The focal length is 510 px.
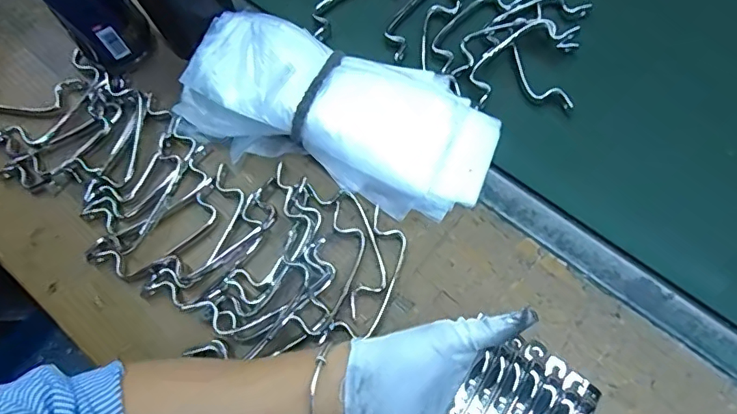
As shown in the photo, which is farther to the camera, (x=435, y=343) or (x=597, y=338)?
(x=597, y=338)

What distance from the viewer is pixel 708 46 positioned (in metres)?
0.836

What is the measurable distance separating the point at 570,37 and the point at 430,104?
0.161 metres

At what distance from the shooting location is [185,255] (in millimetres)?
468

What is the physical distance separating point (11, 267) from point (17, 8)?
0.976 ft

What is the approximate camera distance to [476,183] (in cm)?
46.2

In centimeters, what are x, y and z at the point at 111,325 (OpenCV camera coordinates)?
(-22.1, 10.2, 45.4)

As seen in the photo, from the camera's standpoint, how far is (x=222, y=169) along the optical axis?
485mm

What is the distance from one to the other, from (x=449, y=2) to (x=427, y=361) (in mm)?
388

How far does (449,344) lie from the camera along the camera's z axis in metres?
0.352

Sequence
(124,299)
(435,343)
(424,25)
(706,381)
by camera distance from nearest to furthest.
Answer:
(435,343)
(706,381)
(124,299)
(424,25)

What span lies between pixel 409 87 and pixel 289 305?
22.4cm

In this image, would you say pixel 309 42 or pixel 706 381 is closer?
pixel 706 381

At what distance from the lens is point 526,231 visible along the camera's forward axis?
0.448 m

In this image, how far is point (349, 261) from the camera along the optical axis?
17.62 inches

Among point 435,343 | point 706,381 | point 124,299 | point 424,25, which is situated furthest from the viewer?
point 424,25

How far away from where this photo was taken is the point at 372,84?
467 mm

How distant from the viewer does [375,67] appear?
1.591 ft

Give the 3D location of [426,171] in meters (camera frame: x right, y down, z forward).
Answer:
(0.052, -0.031, 0.454)

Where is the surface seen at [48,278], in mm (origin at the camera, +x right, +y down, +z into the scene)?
(-286, 64, 471)

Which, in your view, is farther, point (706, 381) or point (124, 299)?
point (124, 299)

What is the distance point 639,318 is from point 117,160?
489mm
